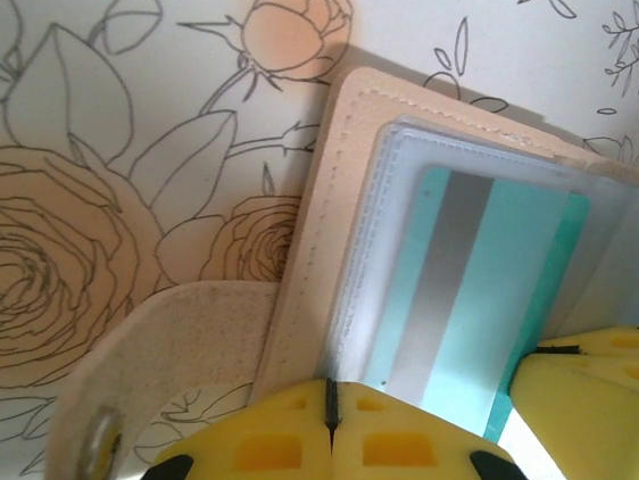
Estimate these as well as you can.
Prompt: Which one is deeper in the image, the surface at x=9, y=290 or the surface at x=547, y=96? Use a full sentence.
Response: Comparing the surface at x=547, y=96 with the surface at x=9, y=290, the object at greater depth is the surface at x=547, y=96.

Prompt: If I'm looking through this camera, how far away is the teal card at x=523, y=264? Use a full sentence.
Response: The z-distance from the camera to the teal card at x=523, y=264 is 10.7 centimetres.

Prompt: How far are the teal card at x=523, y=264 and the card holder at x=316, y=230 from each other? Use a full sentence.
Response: Going straight from the teal card at x=523, y=264 to the card holder at x=316, y=230 covers 5.7 centimetres.

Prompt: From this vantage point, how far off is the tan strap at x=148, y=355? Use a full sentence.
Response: The tan strap at x=148, y=355 sits 7.7 centimetres from the camera.

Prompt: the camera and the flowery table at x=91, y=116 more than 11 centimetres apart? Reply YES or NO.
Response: NO.

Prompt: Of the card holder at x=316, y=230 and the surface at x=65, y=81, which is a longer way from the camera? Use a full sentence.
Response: In terms of distance to the camera, between the card holder at x=316, y=230 and the surface at x=65, y=81 the larger belongs to the card holder at x=316, y=230.

